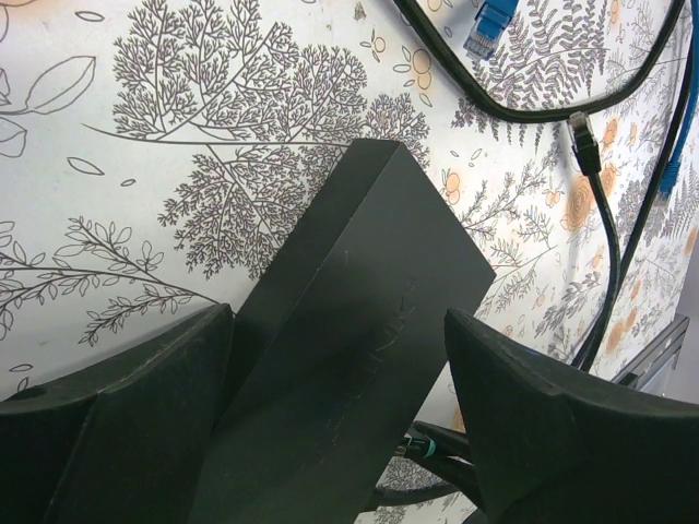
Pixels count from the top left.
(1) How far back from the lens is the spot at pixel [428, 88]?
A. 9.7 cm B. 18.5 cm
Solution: B.
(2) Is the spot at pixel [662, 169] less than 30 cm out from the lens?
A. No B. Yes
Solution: A.
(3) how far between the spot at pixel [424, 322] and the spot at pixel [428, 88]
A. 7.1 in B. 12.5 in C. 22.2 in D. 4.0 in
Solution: D.
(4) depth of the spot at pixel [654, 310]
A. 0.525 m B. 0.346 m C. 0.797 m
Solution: A.
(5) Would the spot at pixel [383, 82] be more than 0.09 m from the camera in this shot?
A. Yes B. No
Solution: A.
